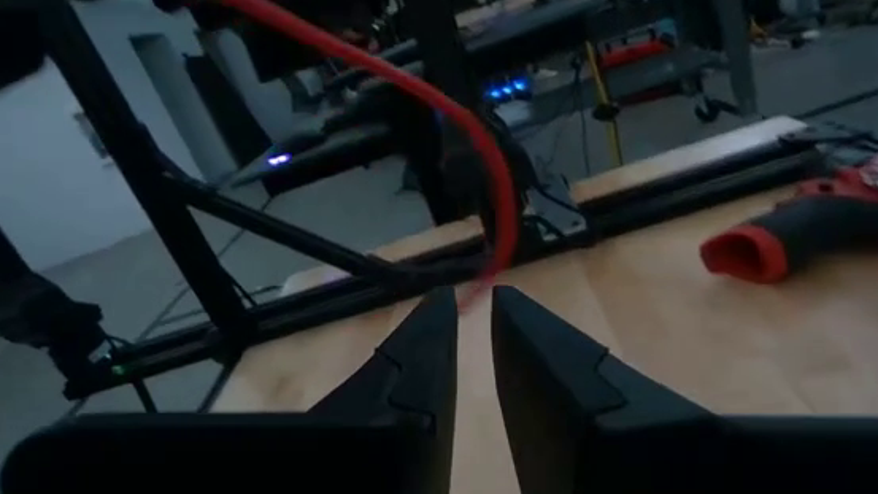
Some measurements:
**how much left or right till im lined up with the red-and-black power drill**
right: 0.320 m

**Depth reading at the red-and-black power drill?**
about 0.386 m

